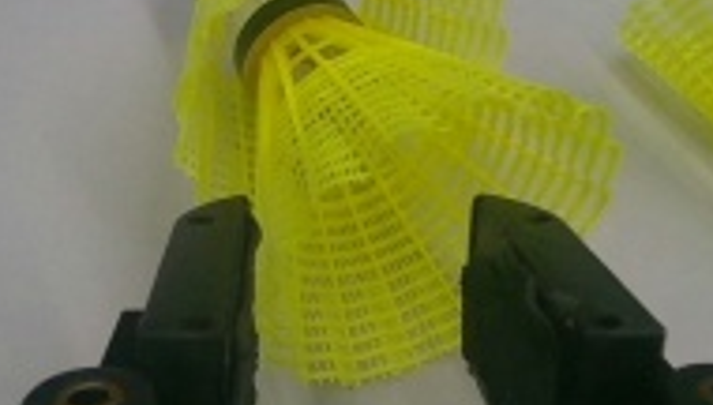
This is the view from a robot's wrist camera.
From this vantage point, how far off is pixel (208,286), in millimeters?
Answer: 81 mm
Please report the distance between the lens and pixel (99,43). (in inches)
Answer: 7.3 in
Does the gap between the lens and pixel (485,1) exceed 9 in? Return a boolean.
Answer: False
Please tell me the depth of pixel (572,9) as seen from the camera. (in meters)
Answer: 0.218 m
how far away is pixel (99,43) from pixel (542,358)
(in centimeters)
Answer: 14.1 cm
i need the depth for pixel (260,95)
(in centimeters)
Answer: 14.3 cm
